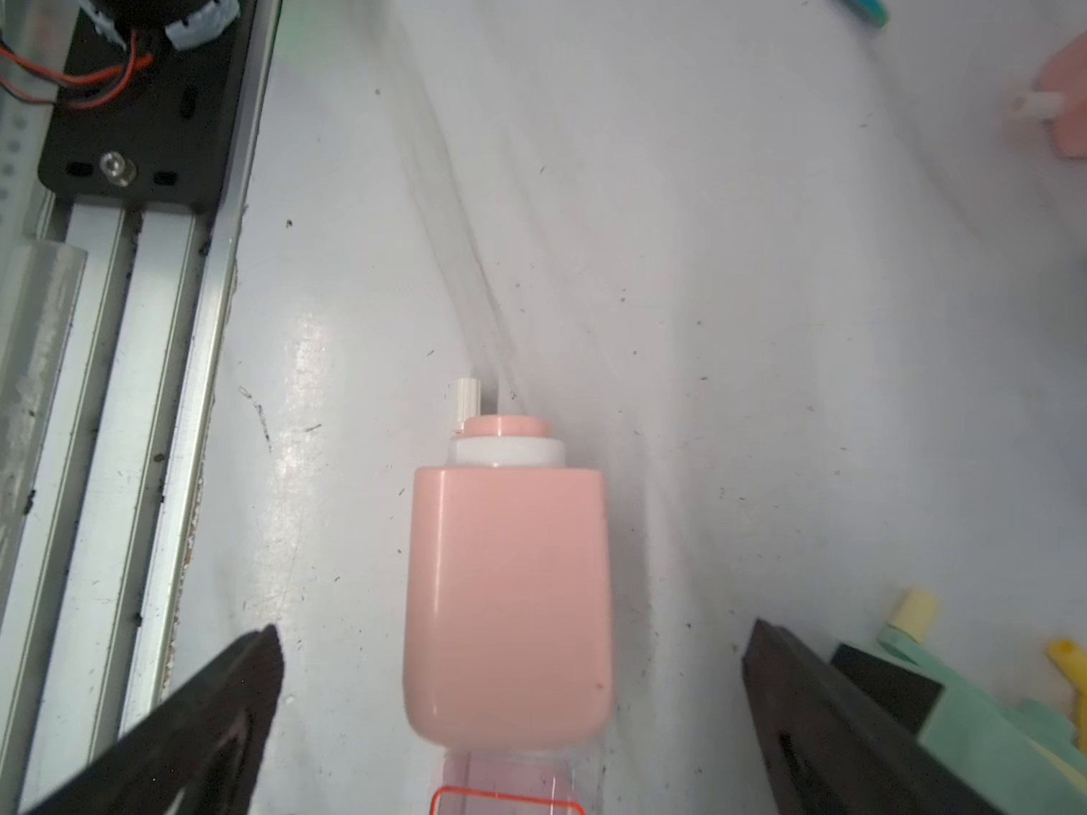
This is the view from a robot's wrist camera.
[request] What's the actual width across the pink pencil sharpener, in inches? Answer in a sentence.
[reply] It's about 2.0 inches across.
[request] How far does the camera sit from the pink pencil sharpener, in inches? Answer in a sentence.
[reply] That's 4.8 inches.
